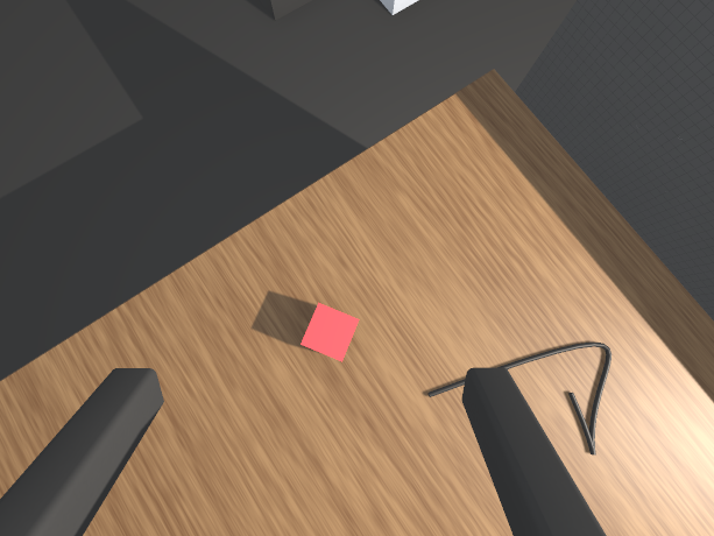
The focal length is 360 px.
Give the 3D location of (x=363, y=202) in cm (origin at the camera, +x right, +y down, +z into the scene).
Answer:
(0.8, -7.9, 43.1)

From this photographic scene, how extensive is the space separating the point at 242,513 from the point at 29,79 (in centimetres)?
156.8

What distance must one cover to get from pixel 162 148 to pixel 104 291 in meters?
0.486

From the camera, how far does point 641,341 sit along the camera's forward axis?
0.407 m

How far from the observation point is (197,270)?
410 mm

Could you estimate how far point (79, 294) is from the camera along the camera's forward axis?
42.41 inches

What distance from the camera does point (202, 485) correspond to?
1.208 feet

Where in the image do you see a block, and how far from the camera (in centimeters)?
(330, 332), 35.7 centimeters

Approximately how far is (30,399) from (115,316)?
0.115 metres

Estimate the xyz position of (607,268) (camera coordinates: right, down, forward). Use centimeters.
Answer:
(29.5, 0.0, 42.3)

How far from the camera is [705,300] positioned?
0.571 metres

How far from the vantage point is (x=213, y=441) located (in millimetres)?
376

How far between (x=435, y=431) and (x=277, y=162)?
1.005 metres

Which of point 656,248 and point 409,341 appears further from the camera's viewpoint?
point 656,248

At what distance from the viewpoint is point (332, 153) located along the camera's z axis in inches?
46.66

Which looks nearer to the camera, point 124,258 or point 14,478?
point 14,478

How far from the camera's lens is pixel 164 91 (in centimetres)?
121.4
